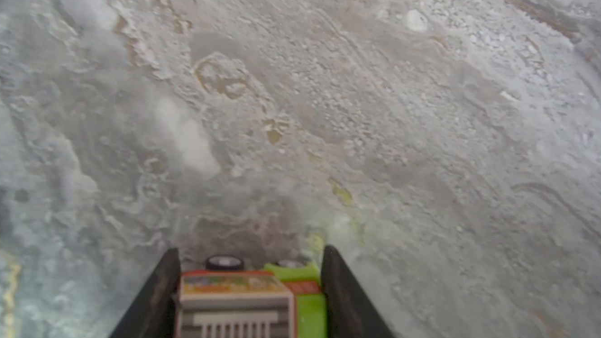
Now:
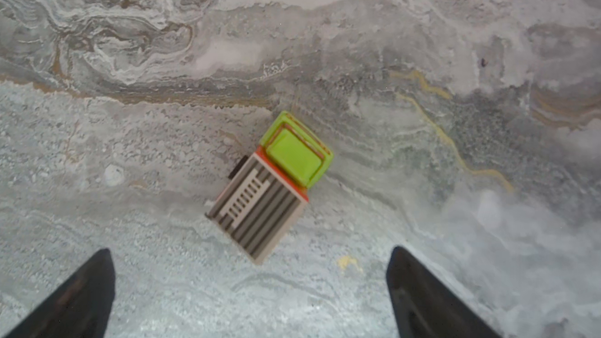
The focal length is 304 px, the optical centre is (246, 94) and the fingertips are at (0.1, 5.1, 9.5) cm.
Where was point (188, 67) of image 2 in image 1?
out of view
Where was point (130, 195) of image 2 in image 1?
[428, 48]
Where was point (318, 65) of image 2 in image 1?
out of view
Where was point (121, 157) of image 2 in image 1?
[427, 9]
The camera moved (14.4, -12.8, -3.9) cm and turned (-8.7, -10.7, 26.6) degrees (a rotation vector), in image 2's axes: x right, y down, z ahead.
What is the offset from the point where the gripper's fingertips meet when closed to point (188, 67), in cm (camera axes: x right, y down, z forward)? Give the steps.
Match in image 1: out of view, so can't triangulate
Estimated depth ~ 15.6 cm
Right of the camera = (x - centre x) * depth / focal length = (188 - 246) * 15.6 / 304 = -3.0 cm
Down from the camera = (y - centre y) * depth / focal length = (67 - 94) * 15.6 / 304 = -1.4 cm
Offset = (right, down, depth) - fingertips = (-3.0, -1.4, 15.6) - (0.1, 5.1, 9.5) = (-3.1, -6.5, 6.1) cm
Would closing now pinch that exact spot? no
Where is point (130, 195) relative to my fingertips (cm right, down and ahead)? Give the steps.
Match in image 1: (428, 48)
Lens distortion: small
Corrected for the turn = (428, 48) rotated by (8.7, 10.7, -26.6) degrees = (466, -118)
Shift in x = 466 - 130 = 336 px
Pixels from centre = 466 - 246 = 220 px
Depth = (focal length * move right - pixels from centre * move ahead) / shift = (304 * 14.4 - 220 * (-3.9)) / 336 = (4377.6 - (-858)) / 336 = 5235.6 / 336 = 15.6 cm
Right of the camera ~ -6.0 cm
Down from the camera ~ 4.9 cm
Offset = (right, down, depth) - fingertips = (-6.0, 4.9, 15.6) - (0.1, 5.1, 9.5) = (-6.1, -0.2, 6.1) cm
Would closing now pinch that exact spot? no
